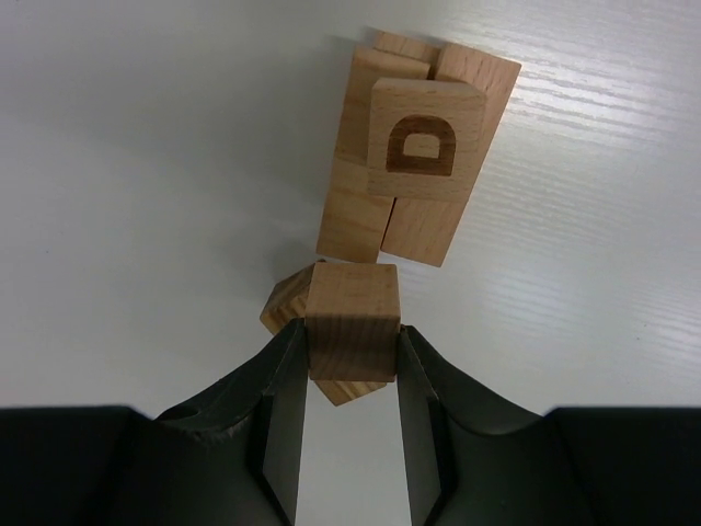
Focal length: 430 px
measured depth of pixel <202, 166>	18.2 cm
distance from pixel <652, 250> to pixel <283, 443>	17.6 cm
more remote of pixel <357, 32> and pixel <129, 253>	Pixel <129, 253>
